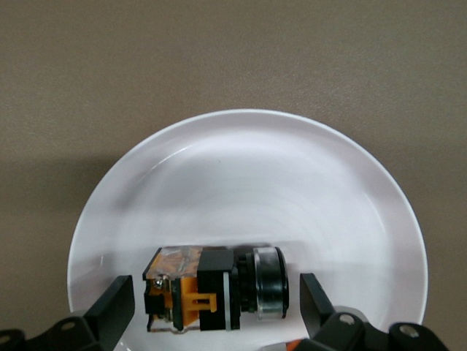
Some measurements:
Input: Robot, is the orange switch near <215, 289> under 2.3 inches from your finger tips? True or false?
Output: True.
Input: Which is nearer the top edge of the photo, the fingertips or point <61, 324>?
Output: The fingertips.
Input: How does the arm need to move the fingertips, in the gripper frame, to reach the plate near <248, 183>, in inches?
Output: Right 0.7 inches, then up 2.3 inches, then back 0.2 inches.
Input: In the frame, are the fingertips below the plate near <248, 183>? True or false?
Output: True.
